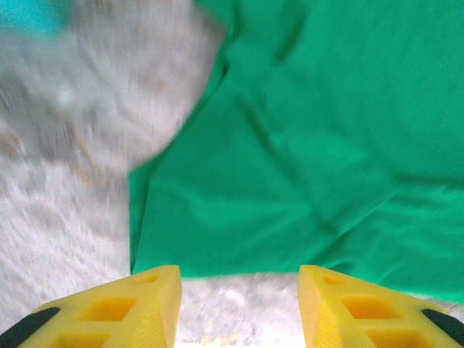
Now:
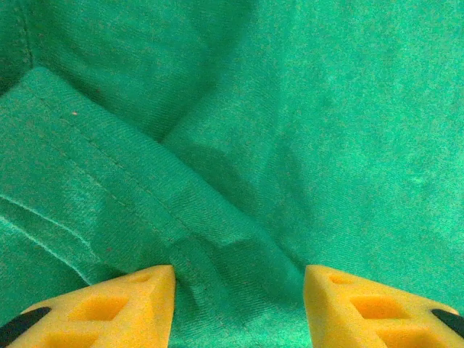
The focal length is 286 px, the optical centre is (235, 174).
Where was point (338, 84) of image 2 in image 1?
[340, 50]
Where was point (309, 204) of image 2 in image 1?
[333, 99]
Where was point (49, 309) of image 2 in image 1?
on the gripper
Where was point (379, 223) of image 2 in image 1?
[368, 112]
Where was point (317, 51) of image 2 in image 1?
[330, 37]
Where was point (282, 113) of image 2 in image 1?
[317, 61]
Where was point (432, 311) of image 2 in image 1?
on the gripper
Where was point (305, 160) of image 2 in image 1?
[329, 80]
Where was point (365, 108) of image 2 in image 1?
[353, 60]
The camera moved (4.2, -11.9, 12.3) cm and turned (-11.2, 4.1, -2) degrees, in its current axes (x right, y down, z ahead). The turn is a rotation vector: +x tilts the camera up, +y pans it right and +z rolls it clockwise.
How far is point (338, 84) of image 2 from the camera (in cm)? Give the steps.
In image 1: (340, 50)
Lens distortion: small
Corrected for the turn = (340, 50) rotated by (11.2, -4.1, 2) degrees = (333, -15)
Shift in y = -15 - 84 = -99 px
Pixels from centre = -15 - 174 = -189 px
Depth = (focal length * move down - pixels from centre * move ahead) / shift = (286 * (-11.9) - (-189) * 12.3) / (-99) = (-3403.4 - (-2324.7)) / (-99) = -1078.7 / (-99) = 10.9 cm
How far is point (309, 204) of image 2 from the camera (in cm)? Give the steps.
In image 1: (333, 99)
Lens distortion: small
Corrected for the turn = (333, 99) rotated by (11.2, -4.1, 2) degrees = (320, 41)
Shift in y = 41 - 204 = -163 px
Pixels from centre = 41 - 174 = -133 px
Depth = (focal length * move down - pixels from centre * move ahead) / shift = (286 * (-11.9) - (-133) * 12.3) / (-163) = (-3403.4 - (-1635.9)) / (-163) = -1767.5 / (-163) = 10.8 cm
